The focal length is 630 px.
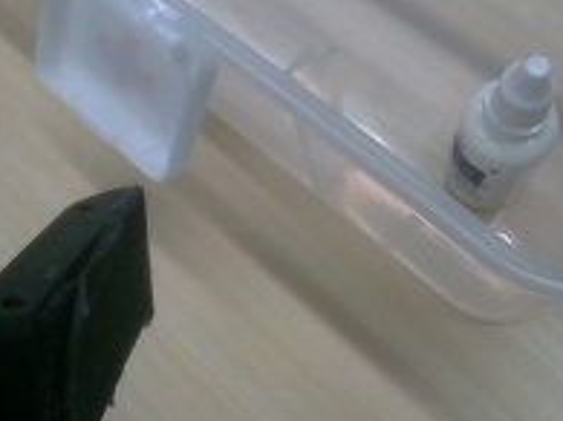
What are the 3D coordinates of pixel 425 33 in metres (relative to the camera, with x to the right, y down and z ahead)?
(0.063, -0.077, 0.265)

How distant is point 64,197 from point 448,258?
0.516ft

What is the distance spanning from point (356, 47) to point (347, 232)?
8.2 centimetres

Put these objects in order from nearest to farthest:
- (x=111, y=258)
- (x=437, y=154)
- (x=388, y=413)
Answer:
(x=111, y=258), (x=388, y=413), (x=437, y=154)

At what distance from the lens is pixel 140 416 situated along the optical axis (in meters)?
0.235

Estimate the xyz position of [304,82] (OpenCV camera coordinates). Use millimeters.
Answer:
(10, -55, 266)

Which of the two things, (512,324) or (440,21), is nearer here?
(512,324)

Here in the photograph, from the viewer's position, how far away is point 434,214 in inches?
5.86

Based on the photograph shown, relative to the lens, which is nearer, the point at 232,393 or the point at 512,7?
the point at 232,393

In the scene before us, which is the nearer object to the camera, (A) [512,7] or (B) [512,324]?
(B) [512,324]

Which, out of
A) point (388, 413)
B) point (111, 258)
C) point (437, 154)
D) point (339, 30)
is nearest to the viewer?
point (111, 258)

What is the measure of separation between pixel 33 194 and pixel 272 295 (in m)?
0.111

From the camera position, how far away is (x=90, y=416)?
0.078m

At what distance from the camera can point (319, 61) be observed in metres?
0.268

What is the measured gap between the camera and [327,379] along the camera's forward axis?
0.230m

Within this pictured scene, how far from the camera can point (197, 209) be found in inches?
10.06

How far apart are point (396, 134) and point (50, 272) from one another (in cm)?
19.8

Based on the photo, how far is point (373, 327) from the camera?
233 millimetres

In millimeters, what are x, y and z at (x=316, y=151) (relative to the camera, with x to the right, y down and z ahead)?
(15, -24, 256)

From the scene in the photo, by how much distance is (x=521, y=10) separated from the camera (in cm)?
26.3

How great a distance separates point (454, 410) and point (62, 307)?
18.3 centimetres

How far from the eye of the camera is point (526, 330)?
226mm
